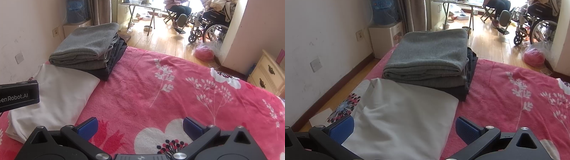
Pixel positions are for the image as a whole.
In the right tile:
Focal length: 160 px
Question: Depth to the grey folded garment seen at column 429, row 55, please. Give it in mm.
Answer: I'd say 392 millimeters.

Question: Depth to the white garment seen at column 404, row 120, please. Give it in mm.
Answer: I'd say 284 millimeters.

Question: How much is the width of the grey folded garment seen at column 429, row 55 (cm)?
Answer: Approximately 19.8 centimeters.

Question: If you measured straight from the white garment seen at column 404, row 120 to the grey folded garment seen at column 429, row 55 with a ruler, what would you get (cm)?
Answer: They're about 18.5 centimeters apart.

